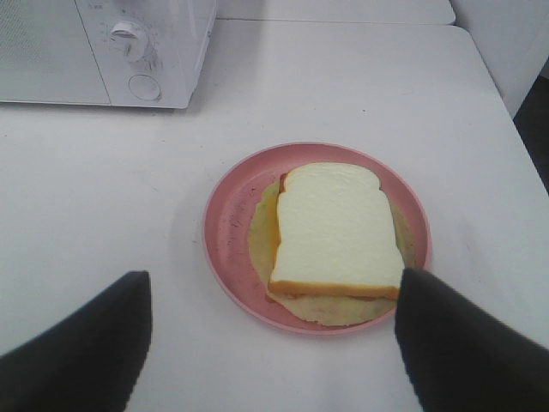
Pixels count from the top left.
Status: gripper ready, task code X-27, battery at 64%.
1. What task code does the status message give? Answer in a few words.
Task code X-27
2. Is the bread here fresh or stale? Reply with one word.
Unknown
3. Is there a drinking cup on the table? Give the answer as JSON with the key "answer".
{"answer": "no"}
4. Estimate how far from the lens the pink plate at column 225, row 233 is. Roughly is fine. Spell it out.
forty-two centimetres
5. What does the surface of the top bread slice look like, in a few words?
Plain, pale and smooth
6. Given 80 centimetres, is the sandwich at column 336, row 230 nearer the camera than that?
yes
